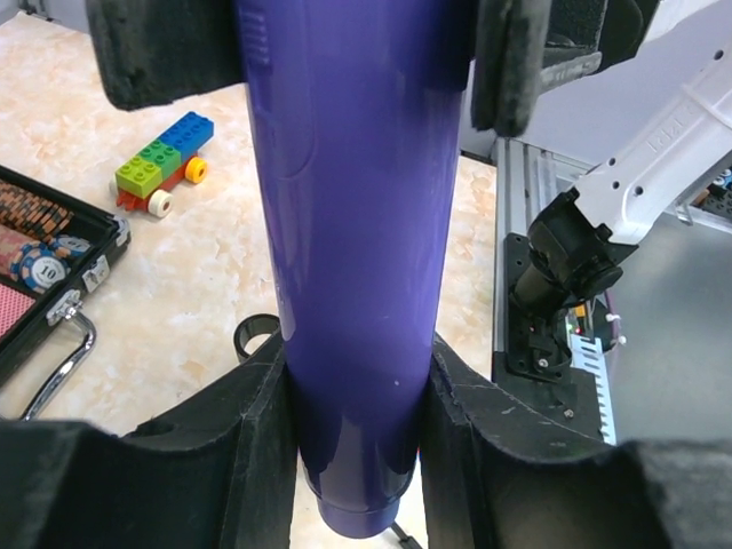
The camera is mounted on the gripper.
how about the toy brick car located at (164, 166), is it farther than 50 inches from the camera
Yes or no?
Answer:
no
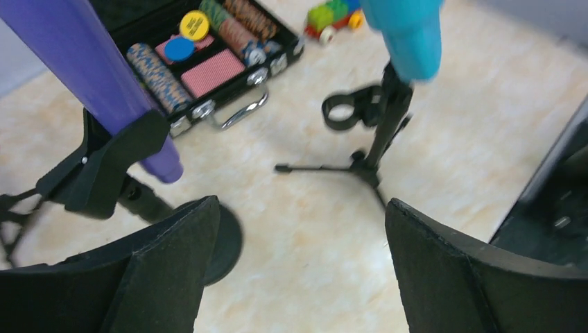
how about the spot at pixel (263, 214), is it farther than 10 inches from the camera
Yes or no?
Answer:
yes
